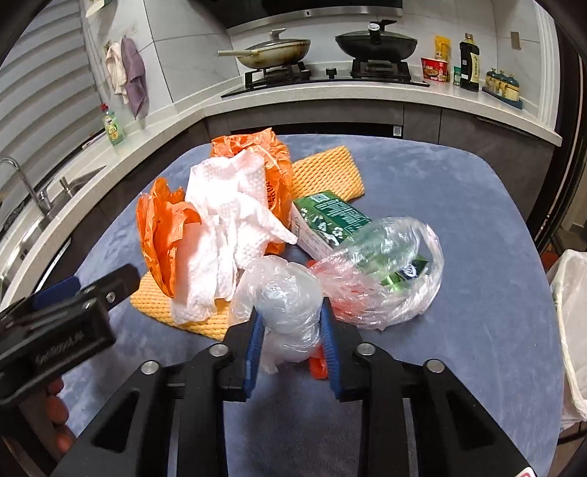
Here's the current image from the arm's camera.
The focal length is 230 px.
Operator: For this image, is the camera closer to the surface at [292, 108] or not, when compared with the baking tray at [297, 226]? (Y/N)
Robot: no baking tray visible
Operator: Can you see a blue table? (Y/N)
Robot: Y
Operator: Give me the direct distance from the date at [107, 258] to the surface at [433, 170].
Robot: not in frame
